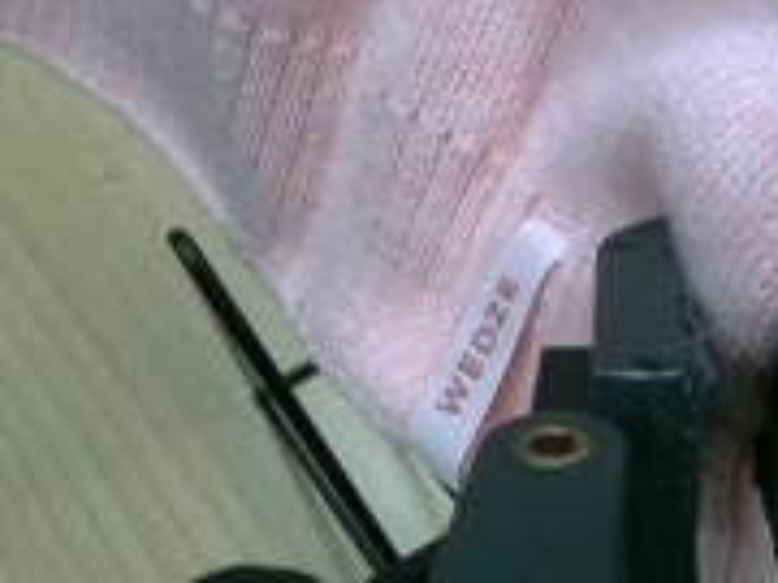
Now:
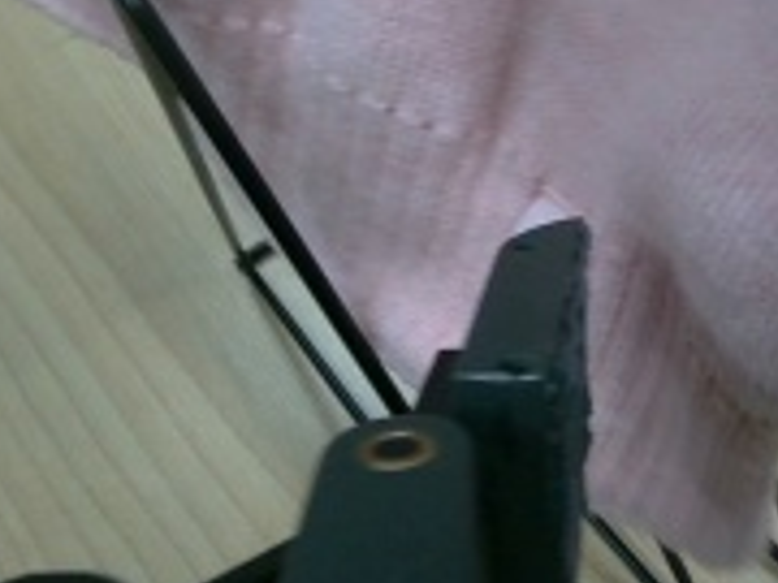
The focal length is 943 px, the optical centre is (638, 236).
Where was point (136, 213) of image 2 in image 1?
[162, 349]
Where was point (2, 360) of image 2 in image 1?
[35, 492]
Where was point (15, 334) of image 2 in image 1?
[47, 467]
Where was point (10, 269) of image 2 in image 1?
[45, 404]
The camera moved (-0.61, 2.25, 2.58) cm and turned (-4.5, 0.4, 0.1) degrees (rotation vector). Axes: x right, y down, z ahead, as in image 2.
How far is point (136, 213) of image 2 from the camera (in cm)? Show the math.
In image 1: (162, 349)
Lens distortion: small
Without the rotation = (162, 349) rotated by (4.5, -0.4, -0.1) degrees = (157, 276)
Disparity in y = 276 - 213 = 63 px
Pixels from centre = 276 - 236 = 40 px
Depth = (focal length * move down - pixels from centre * move ahead) / disparity = (943 * 2.25 - 40 * 2.58) / 63 = (2121.75 - 103.2) / 63 = 2018.55 / 63 = 32.0 cm
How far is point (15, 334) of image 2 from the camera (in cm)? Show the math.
In image 1: (47, 467)
Lens distortion: small
Without the rotation = (47, 467) rotated by (4.5, -0.4, -0.1) degrees = (48, 392)
Disparity in y = 392 - 334 = 58 px
Pixels from centre = 392 - 236 = 156 px
Depth = (focal length * move down - pixels from centre * move ahead) / disparity = (943 * 2.25 - 156 * 2.58) / 58 = (2121.75 - 402.48) / 58 = 1719.27 / 58 = 29.6 cm
